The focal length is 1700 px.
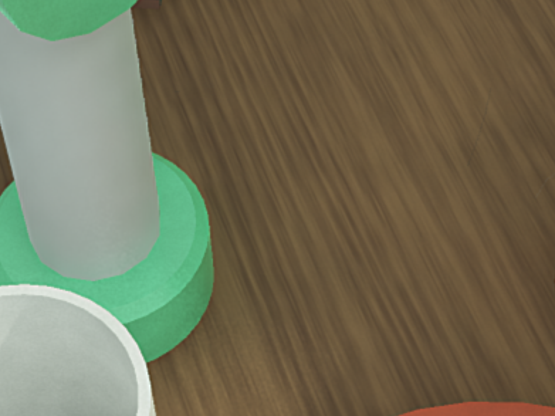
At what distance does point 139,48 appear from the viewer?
0.648m

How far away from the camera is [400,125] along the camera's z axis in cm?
62.2

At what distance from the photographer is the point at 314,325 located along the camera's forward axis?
1.878 ft

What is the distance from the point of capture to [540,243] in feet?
1.933

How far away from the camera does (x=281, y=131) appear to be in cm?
62.2

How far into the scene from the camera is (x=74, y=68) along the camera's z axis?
46.2 cm
